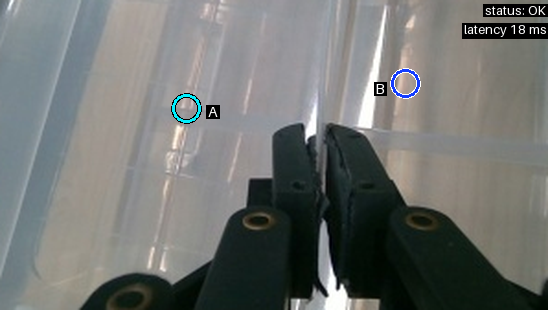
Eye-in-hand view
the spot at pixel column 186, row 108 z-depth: 0.345 meters.
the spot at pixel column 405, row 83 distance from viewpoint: 0.285 meters.
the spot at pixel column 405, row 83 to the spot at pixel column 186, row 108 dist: 0.181 meters.
